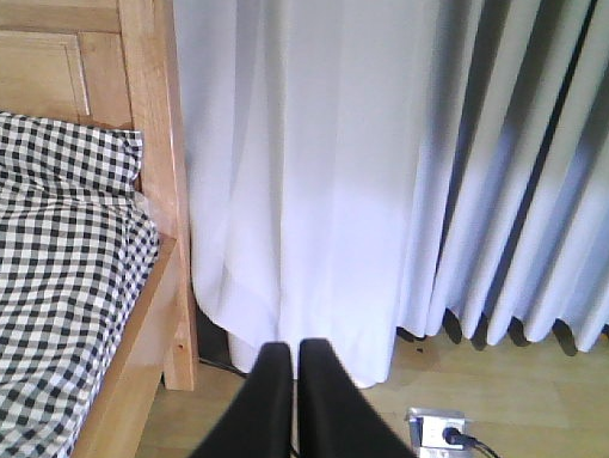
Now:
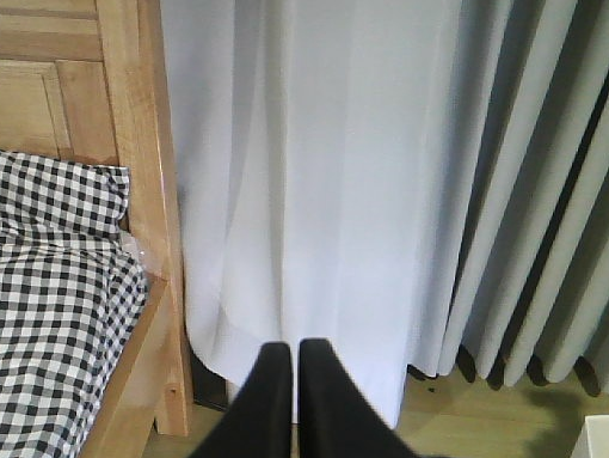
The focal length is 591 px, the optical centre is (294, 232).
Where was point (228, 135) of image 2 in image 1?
[231, 105]
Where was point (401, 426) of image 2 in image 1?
[391, 381]
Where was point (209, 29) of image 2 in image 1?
[214, 6]
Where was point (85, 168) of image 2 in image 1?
[102, 132]
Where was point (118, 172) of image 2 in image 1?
[133, 136]
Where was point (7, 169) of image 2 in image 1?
[33, 132]
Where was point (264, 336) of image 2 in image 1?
[265, 294]
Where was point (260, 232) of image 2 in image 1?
[261, 195]
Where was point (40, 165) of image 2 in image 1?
[62, 129]
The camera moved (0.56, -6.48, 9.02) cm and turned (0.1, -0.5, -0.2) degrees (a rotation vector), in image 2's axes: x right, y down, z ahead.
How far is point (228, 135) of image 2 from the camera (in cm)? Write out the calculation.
Same point in image 1: (231, 105)
Lens distortion: small
Corrected for the turn = (231, 105) rotated by (-0.1, 0.5, 0.2) degrees = (237, 106)
Parallax in y = 106 − 135 = -29 px
Pixels from centre = 106 − 232 = -126 px
Depth = (focal length × move down − pixels from centre × move ahead) ÷ parallax = (591 × (-6.48) − (-126) × 9.02) ÷ (-29) = (-3829.68 − (-1136.52)) ÷ (-29) = -2693.16 ÷ (-29) = 92.9 cm
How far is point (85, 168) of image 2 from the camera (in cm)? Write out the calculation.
Same point in image 1: (102, 132)
Lens distortion: small
Corrected for the turn = (102, 132) rotated by (-0.1, 0.5, 0.2) degrees = (108, 133)
Parallax in y = 133 − 168 = -35 px
Pixels from centre = 133 − 232 = -99 px
Depth = (focal length × move down − pixels from centre × move ahead) ÷ parallax = (591 × (-6.48) − (-99) × 9.02) ÷ (-35) = (-3829.68 − (-892.98)) ÷ (-35) = -2936.7 ÷ (-35) = 83.9 cm
